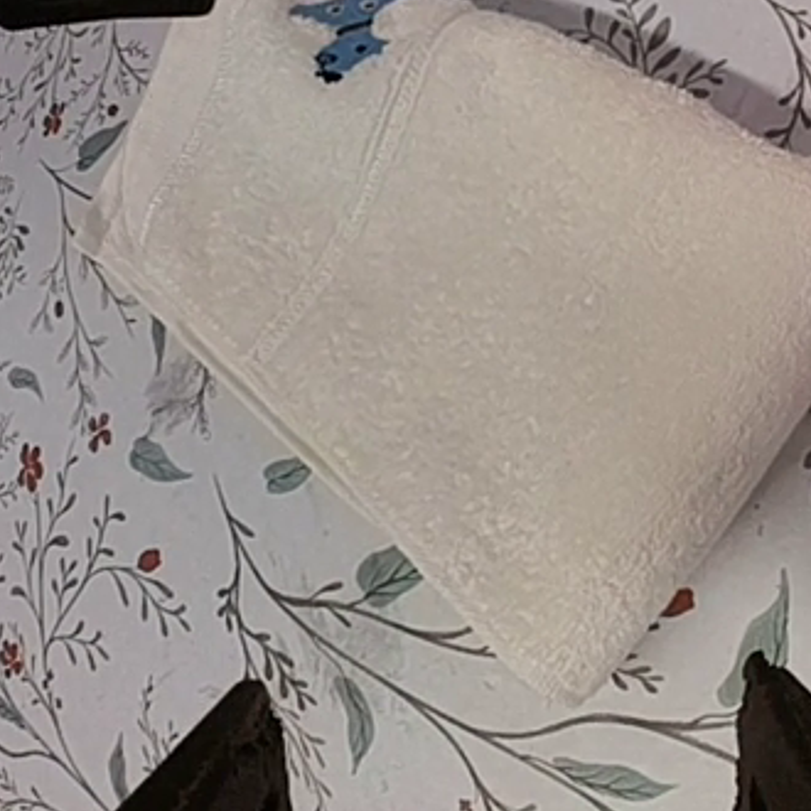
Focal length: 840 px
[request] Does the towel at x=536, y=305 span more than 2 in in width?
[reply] Yes
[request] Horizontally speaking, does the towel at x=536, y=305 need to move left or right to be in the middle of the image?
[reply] left
